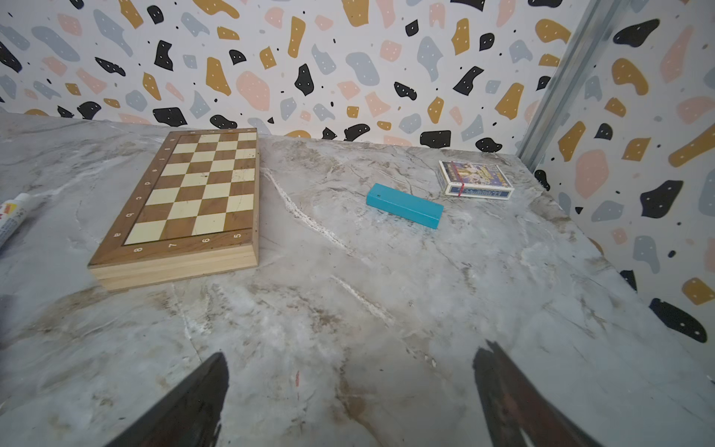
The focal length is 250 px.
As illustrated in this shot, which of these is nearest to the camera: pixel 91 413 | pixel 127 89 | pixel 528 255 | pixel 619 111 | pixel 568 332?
pixel 91 413

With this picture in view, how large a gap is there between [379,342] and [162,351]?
0.158 m

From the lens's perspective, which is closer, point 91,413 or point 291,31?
point 91,413

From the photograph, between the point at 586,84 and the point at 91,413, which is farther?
the point at 586,84

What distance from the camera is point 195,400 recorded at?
0.076 m

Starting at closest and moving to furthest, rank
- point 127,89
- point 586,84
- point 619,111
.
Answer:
point 619,111 < point 586,84 < point 127,89

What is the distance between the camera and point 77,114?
0.472m

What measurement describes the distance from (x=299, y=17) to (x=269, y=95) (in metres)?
0.121

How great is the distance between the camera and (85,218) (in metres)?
0.270

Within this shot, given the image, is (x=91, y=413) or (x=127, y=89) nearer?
(x=91, y=413)

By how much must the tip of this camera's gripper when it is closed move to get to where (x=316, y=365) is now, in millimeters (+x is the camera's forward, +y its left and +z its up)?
(84, 26, -45)

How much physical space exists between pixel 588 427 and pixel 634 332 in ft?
0.352

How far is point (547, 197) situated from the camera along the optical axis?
353 mm

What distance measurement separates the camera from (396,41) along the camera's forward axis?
1.239 ft

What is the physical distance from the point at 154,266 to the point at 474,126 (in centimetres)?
48.3

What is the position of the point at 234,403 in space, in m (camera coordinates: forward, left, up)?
(0.161, 0.076, -0.109)

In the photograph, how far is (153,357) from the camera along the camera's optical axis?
0.581 ft

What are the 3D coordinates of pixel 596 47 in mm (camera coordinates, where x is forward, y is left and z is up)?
(351, -343, 228)

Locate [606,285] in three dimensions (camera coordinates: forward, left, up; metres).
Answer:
(0.248, -0.252, -0.058)

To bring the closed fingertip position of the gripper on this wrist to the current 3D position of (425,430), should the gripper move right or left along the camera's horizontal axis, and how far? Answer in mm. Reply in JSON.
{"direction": "right", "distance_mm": 45}

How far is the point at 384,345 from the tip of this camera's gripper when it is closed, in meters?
0.107

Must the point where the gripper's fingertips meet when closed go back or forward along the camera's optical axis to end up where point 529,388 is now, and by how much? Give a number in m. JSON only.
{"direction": "back", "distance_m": 0.022}

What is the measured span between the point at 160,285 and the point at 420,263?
0.239 m

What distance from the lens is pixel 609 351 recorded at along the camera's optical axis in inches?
7.87

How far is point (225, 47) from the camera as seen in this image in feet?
1.303

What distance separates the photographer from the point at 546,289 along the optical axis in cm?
23.9

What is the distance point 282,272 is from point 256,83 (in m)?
0.337
